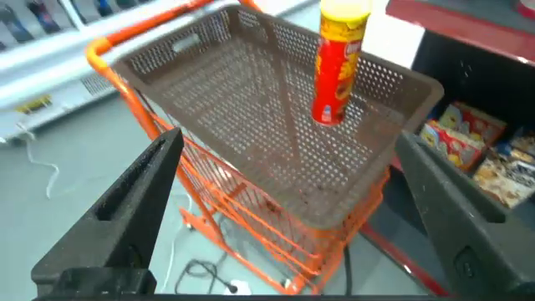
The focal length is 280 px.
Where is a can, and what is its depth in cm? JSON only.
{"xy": [344, 12], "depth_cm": 37.1}
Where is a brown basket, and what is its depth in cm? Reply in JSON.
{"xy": [223, 72], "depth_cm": 62.4}
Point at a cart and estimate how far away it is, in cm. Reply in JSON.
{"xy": [290, 175], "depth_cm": 48.0}
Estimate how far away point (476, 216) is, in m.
0.081
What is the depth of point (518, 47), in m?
0.478
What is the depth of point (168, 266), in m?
1.082
